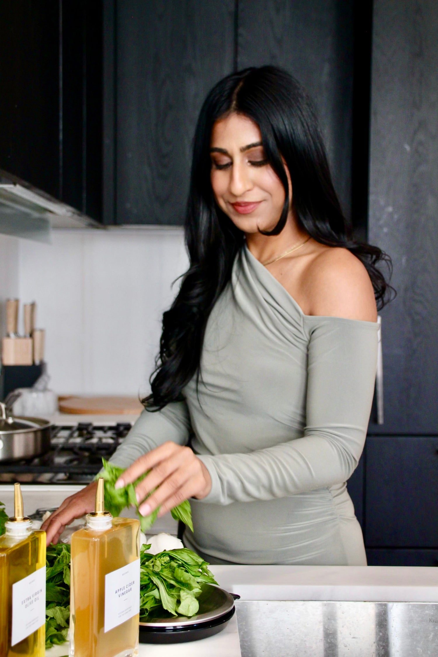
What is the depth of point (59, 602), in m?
0.804
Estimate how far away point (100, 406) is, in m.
2.725
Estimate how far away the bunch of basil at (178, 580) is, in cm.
81.5
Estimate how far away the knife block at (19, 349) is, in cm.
271.1
